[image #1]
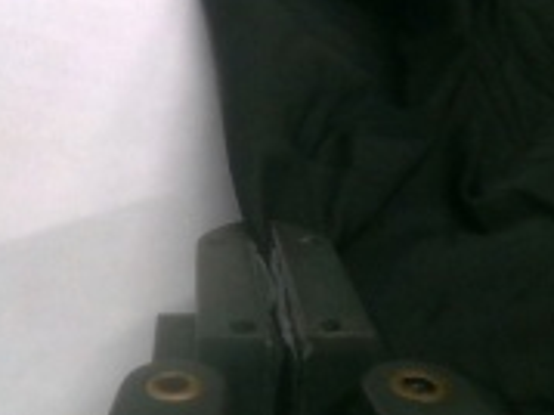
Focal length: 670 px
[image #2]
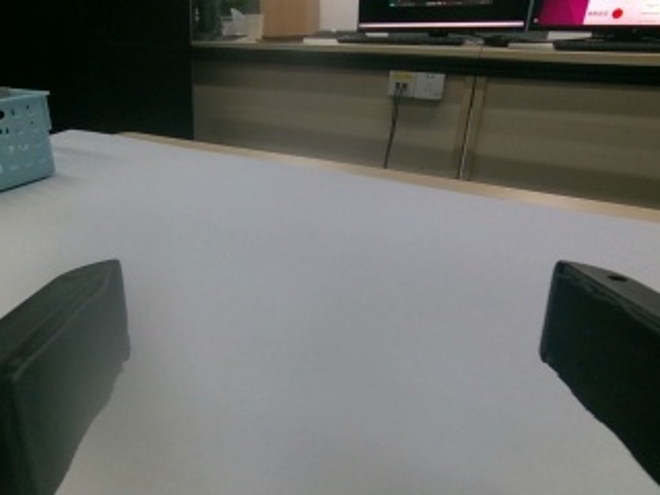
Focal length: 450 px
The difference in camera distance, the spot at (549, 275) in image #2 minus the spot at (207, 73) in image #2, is -133.7 centimetres.
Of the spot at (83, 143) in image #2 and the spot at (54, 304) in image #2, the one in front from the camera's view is the spot at (54, 304) in image #2.
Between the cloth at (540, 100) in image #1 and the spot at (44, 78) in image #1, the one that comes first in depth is the spot at (44, 78) in image #1.
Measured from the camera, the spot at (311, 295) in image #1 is 8.5 centimetres away.
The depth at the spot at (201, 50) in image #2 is 161.1 centimetres.
